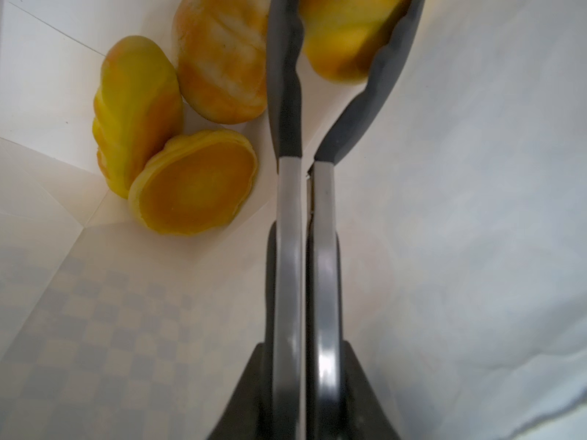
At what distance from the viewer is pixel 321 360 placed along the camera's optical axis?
0.069m

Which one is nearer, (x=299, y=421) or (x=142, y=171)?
(x=299, y=421)

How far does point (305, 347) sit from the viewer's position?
2.85 inches

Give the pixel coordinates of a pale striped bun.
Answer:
(223, 64)

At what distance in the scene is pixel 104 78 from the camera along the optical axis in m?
0.177

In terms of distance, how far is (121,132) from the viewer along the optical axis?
0.618 feet

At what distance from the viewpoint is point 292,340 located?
69 mm

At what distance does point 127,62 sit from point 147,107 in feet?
0.094

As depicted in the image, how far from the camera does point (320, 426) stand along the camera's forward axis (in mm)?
64

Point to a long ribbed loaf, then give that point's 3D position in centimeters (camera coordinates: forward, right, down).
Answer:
[136,118], at (18.7, -11.8, -7.1)

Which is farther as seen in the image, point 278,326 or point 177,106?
point 177,106

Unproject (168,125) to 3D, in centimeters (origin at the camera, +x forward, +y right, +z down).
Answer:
(21.2, -10.6, -7.5)

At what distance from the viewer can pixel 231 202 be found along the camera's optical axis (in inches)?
9.72

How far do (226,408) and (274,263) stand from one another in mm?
36

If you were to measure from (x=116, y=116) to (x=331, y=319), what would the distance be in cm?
20.4

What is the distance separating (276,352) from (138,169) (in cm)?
20.5

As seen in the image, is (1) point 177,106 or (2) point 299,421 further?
(1) point 177,106

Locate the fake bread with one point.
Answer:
(341, 41)

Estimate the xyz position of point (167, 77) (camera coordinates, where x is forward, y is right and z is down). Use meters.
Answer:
(0.190, -0.096, -0.102)

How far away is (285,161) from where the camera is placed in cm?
8.1
